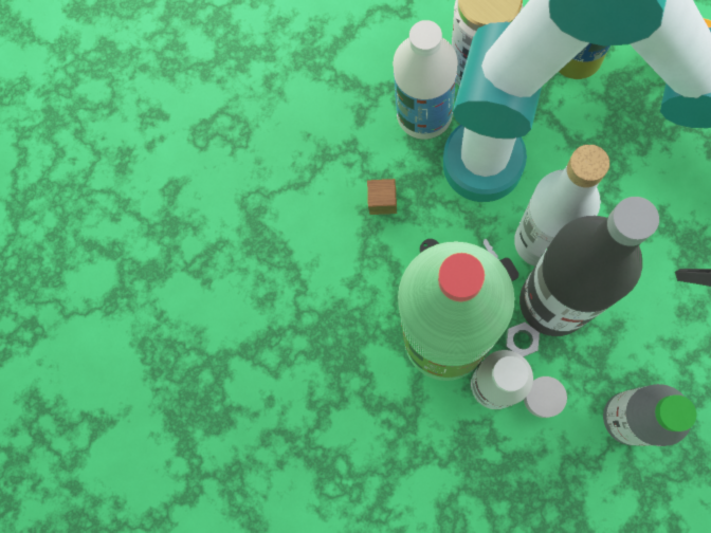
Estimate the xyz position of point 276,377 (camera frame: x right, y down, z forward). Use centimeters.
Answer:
(-8.4, 11.8, 77.7)

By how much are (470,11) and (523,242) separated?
0.24m

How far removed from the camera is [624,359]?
2.457 ft

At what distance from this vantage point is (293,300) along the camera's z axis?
2.608 ft

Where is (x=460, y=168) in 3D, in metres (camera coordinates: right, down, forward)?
(0.114, -0.106, 0.777)

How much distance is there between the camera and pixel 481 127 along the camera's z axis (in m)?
0.63

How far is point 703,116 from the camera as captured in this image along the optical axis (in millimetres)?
712

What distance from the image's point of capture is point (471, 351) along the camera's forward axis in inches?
20.95

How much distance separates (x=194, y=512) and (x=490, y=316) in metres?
0.42

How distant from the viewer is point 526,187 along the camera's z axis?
802mm

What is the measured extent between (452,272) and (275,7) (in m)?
0.55

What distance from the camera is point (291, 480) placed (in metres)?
0.75

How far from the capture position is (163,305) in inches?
31.76

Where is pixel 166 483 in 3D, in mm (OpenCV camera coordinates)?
(-197, 227, 761)

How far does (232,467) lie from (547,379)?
0.34m

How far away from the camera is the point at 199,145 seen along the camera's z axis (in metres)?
0.85
